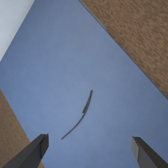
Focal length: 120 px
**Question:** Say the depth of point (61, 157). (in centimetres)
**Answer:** 52.3 centimetres

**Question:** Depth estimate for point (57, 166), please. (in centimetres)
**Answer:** 54.0 centimetres

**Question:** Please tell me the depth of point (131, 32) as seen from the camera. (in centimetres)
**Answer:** 101.4 centimetres

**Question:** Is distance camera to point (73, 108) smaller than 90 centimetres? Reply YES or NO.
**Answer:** YES

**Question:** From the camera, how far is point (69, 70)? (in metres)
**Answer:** 0.459 metres

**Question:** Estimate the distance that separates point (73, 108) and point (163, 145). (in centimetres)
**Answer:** 31.5 centimetres

